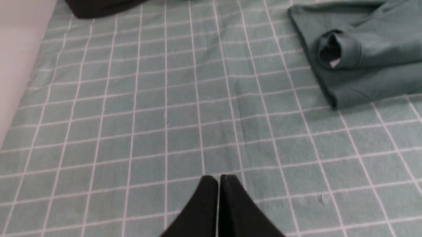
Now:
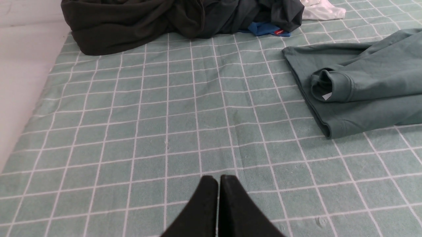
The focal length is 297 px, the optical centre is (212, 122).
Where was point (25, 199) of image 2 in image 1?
[25, 177]
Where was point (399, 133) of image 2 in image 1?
[408, 103]
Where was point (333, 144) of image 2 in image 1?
[339, 116]
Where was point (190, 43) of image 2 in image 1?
[188, 2]
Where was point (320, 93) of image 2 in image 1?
[328, 59]
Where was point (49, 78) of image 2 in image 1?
[41, 46]
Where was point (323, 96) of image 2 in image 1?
[331, 63]
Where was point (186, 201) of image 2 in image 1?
[186, 178]
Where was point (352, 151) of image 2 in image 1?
[359, 123]
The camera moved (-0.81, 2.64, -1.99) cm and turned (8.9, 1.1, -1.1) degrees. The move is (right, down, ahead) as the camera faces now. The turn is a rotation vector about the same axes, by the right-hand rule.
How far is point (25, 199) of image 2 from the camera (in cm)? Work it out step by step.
Same point in image 1: (25, 177)
Lens distortion: small
With the camera's turn undone = (25, 177) rotated by (-8.9, -1.1, 1.1) degrees = (7, 224)
Disparity in y = 224 - 199 = 25 px
Pixels from centre = 224 - 122 = 102 px
Depth = (focal length × move down - pixels from centre × move ahead) / disparity = (297 × 2.64 - 102 × (-1.99)) / 25 = (784.08 - (-202.98)) / 25 = 987.06 / 25 = 39.5 cm
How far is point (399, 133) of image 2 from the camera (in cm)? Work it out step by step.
Same point in image 1: (408, 103)
Lens distortion: small
With the camera's turn undone = (408, 103) rotated by (-8.9, -1.1, 1.1) degrees = (400, 153)
Disparity in y = 153 - 133 = 20 px
Pixels from centre = 153 - 122 = 31 px
Depth = (focal length × move down - pixels from centre × move ahead) / disparity = (297 × 2.64 - 31 × (-1.99)) / 20 = (784.08 - (-61.69)) / 20 = 845.77 / 20 = 42.3 cm
